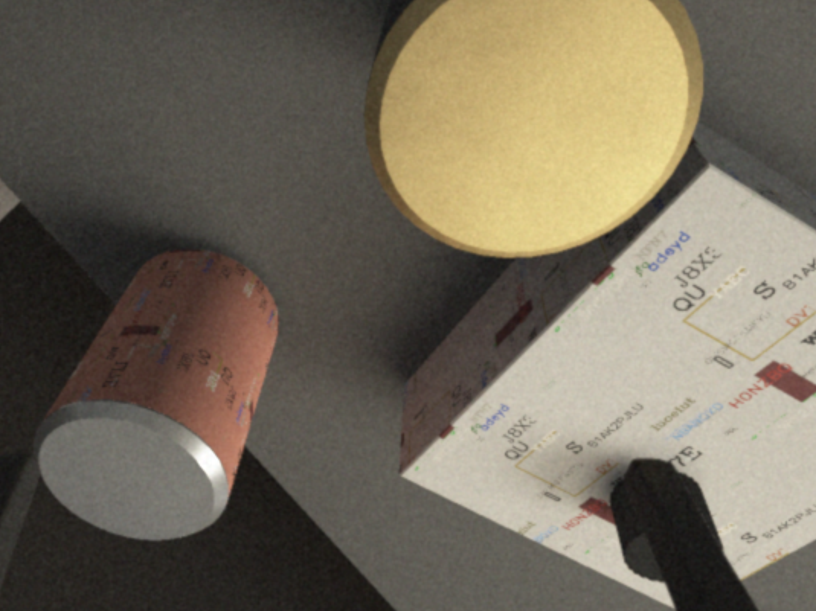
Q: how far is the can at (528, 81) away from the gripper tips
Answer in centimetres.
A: 9.5 centimetres
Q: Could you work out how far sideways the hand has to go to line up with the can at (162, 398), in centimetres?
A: Left by 5.5 centimetres
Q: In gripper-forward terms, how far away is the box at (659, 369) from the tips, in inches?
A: 4.4 inches
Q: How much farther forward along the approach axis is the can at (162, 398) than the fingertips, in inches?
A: 3.8 inches
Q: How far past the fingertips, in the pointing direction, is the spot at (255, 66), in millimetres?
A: 196 millimetres
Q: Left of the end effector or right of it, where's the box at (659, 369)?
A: Right
